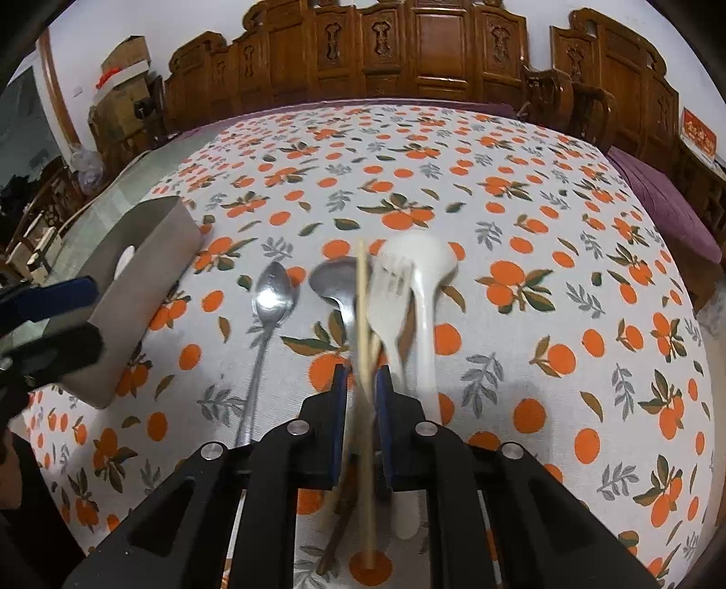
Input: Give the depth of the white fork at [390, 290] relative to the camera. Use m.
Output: Along the camera's viewing axis, the white fork at [390, 290] is 0.165 m out.
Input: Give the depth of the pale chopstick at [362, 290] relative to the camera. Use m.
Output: Along the camera's viewing axis, the pale chopstick at [362, 290] is 0.169 m out.
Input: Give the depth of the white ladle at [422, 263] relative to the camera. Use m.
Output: Along the camera's viewing axis, the white ladle at [422, 263] is 0.166 m out.
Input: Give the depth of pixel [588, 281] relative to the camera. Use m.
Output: Along the camera's viewing axis, pixel [588, 281] is 0.167 m out.
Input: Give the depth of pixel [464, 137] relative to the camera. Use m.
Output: Along the camera's viewing axis, pixel [464, 137] is 0.335 m out.
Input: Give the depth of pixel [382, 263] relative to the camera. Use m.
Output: Along the camera's viewing axis, pixel [382, 263] is 0.178 m out.
